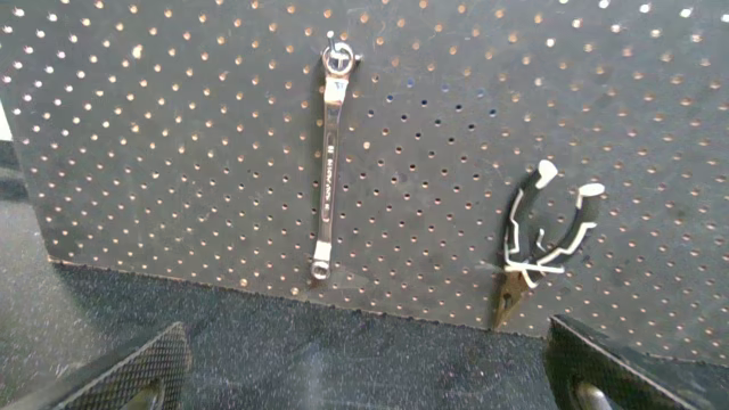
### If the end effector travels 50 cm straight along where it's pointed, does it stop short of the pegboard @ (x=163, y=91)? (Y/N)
N

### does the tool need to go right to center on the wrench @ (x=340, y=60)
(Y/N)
N

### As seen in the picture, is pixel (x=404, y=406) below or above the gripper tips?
Below

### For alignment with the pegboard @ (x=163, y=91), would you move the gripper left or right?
Left

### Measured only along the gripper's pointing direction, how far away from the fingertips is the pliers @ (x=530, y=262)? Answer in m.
0.182 m

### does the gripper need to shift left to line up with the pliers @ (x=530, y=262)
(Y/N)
N

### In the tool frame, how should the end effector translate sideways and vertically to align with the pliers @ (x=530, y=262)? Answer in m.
Right: 0.128 m, down: 0.098 m

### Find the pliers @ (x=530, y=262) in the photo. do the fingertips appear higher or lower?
Lower

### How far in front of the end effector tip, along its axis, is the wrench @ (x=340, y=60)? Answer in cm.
21.5 cm

